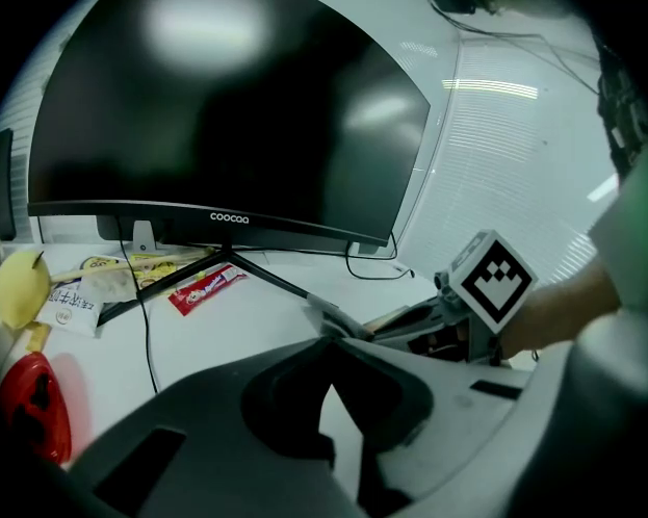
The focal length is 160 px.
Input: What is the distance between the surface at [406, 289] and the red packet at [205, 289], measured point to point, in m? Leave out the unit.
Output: 0.485
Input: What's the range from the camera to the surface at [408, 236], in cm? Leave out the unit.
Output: 73.8
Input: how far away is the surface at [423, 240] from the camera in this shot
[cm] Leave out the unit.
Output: 67.7
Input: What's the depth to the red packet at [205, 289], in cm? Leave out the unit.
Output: 18.0
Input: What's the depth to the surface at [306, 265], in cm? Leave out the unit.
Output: 37.6
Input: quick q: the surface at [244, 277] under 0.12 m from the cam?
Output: no
